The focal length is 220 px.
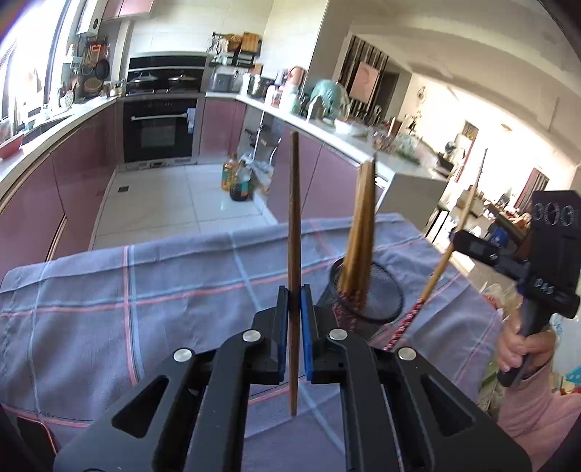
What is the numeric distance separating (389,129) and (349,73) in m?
2.58

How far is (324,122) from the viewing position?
1251 mm

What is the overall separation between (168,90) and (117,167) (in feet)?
3.02

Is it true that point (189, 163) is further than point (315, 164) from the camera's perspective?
Yes

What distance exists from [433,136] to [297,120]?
462.4 cm

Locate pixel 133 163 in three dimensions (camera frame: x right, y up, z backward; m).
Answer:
(-1.626, 0.715, -1.766)

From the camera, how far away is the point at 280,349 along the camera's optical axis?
7.4cm

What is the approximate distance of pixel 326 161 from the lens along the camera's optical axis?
102.9 cm

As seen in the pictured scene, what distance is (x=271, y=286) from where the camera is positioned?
1.033 ft

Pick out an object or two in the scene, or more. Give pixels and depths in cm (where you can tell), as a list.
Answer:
- checked cloth [145,290]: 24.1 cm
- black mesh holder [377,305]
- plain brown chopstick [294,232]
- oven [158,132]: 173.7 cm

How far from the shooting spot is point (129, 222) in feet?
4.21

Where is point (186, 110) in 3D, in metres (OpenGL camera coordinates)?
(-1.035, 1.185, -1.746)

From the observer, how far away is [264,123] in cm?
159.3

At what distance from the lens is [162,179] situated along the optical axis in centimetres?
181.8

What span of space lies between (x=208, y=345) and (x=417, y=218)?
3.716 ft

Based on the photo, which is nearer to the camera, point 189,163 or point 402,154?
point 402,154

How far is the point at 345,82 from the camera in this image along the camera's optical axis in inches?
114.63
